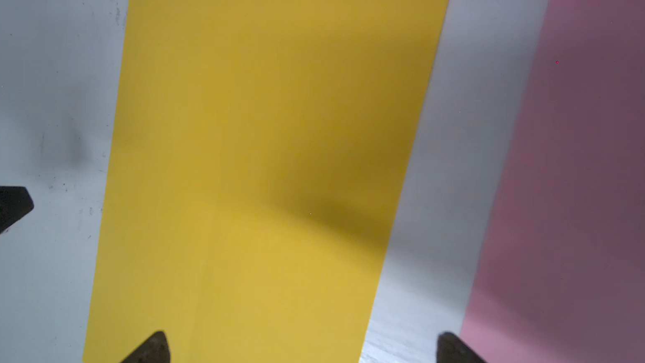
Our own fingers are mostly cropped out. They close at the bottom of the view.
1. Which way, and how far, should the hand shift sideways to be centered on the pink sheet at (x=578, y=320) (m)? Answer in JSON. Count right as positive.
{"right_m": 0.107}
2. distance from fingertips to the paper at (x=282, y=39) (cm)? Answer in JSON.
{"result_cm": 14.1}
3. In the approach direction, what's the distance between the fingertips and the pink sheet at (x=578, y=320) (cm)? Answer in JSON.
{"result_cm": 1.3}
